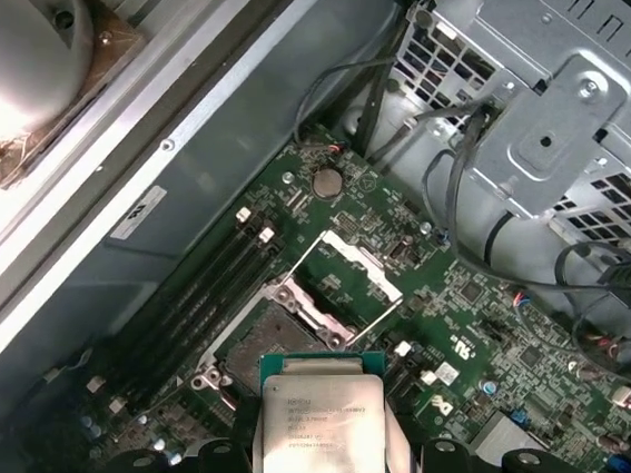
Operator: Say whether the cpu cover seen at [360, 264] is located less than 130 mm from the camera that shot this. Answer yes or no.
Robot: No
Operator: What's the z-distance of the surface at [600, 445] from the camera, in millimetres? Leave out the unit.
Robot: 294
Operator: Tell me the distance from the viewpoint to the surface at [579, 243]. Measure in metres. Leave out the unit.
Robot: 0.29
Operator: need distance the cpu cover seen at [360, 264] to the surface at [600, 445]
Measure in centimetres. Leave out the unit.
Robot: 20
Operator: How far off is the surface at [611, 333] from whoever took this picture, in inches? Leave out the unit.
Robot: 12
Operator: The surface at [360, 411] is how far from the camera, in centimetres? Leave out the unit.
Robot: 15
